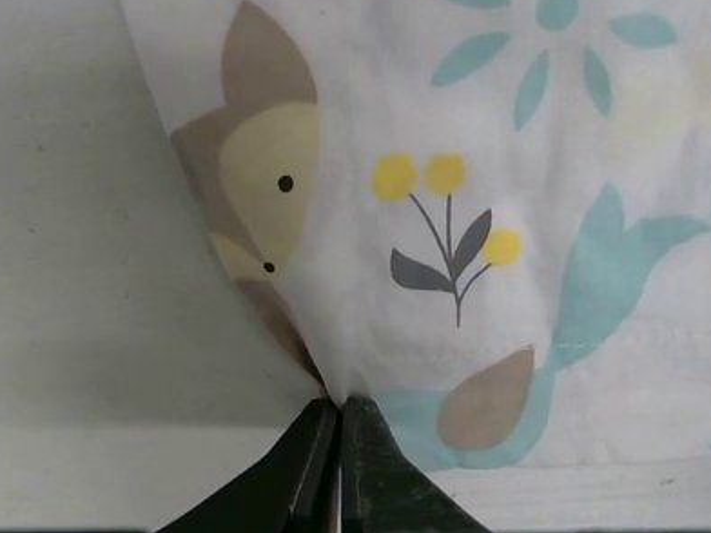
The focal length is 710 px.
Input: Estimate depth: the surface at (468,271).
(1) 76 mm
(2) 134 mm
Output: (2)
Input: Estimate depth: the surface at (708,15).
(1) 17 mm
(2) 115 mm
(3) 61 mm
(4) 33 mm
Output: (2)
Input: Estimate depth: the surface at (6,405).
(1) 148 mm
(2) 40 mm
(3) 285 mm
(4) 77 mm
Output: (1)
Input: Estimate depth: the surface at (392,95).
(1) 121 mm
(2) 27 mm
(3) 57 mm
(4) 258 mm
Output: (1)
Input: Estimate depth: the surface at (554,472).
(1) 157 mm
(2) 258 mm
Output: (1)
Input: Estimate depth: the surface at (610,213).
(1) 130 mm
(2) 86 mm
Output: (1)
